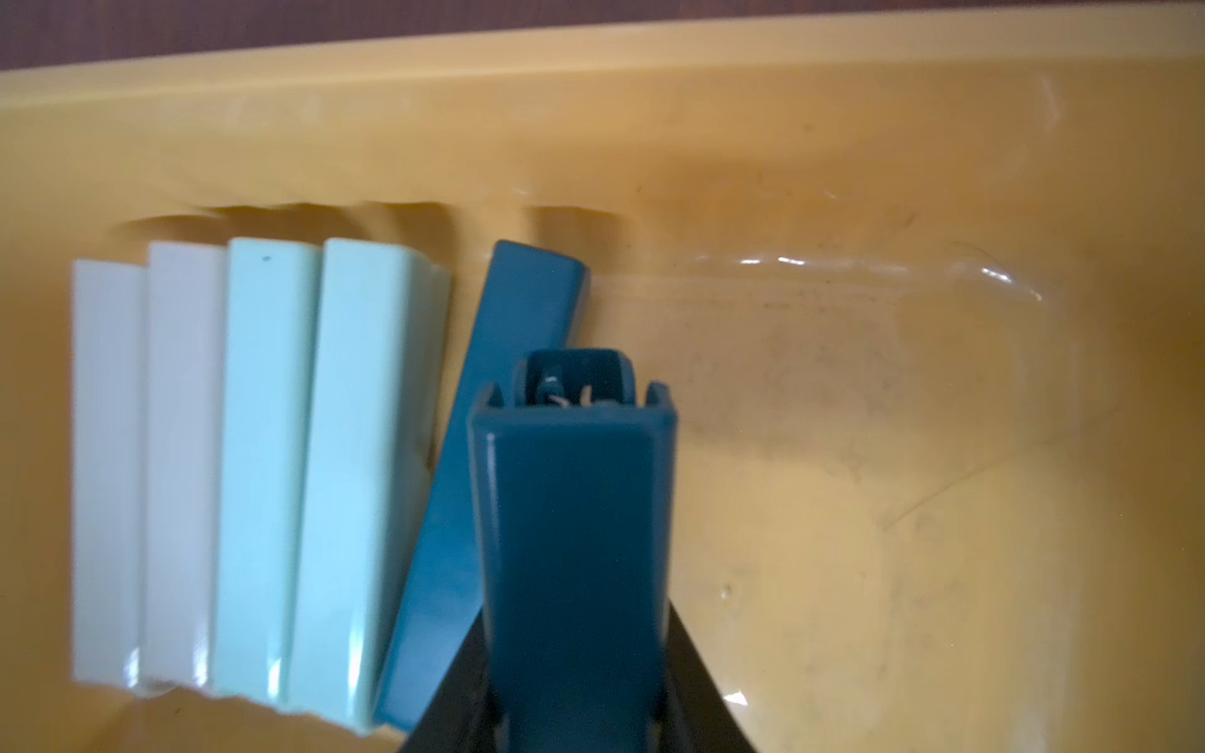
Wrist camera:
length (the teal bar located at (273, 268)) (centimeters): 13.0
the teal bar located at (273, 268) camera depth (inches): 4.8
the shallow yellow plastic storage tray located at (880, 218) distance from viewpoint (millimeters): 114
